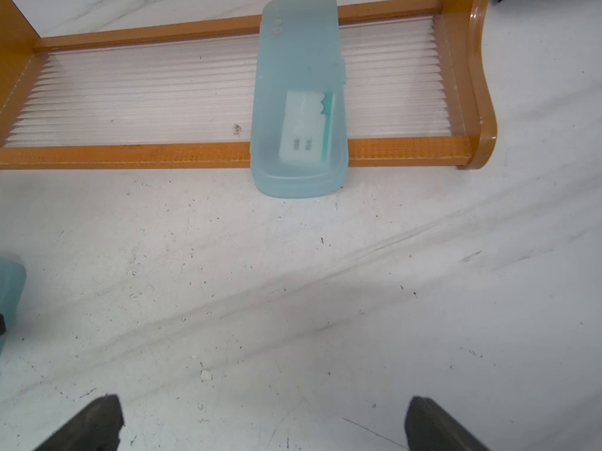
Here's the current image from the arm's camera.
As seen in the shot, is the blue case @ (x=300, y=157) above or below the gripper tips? Above
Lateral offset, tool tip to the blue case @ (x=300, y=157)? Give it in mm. Right: 25 millimetres
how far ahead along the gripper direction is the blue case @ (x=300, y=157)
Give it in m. 0.171 metres
